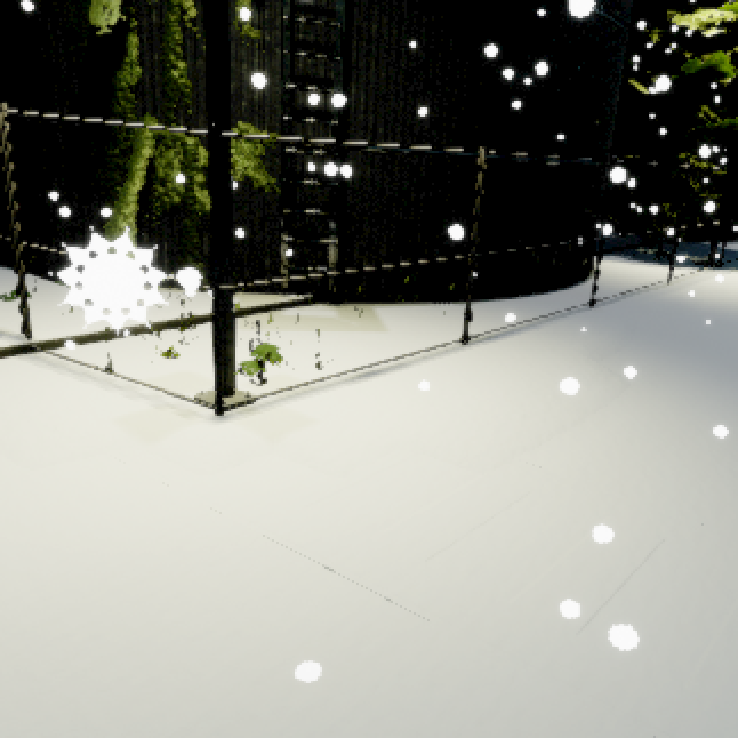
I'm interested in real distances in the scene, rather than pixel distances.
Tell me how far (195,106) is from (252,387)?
6.09 metres

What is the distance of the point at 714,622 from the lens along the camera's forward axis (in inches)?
208

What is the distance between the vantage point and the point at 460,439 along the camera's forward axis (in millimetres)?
8293

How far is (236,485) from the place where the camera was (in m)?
7.28

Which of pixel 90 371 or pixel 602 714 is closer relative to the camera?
pixel 602 714

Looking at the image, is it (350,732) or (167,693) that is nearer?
(350,732)

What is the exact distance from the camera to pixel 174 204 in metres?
13.8

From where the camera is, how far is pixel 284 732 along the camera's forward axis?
4278 millimetres

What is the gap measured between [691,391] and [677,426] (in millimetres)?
1712

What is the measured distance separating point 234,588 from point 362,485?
2.03 meters

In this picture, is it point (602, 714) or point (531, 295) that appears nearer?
point (602, 714)

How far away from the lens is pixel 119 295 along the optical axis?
58.2 inches

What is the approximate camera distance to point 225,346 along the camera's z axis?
27.9 feet

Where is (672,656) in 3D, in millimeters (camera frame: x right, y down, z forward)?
(2181, 2069, 4918)

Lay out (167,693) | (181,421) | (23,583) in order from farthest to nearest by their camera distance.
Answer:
(181,421) > (23,583) > (167,693)

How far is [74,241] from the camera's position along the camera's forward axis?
14381mm

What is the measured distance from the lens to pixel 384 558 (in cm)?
608

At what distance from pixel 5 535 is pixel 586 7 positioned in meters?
5.85

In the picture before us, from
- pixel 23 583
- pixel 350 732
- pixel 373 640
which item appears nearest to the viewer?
pixel 350 732

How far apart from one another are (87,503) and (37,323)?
18.0 ft

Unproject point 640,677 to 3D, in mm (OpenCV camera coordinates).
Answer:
(1861, 2113, 4710)

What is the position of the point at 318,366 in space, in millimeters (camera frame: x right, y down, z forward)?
(-632, -8, 10139)

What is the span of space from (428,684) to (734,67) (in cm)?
2290
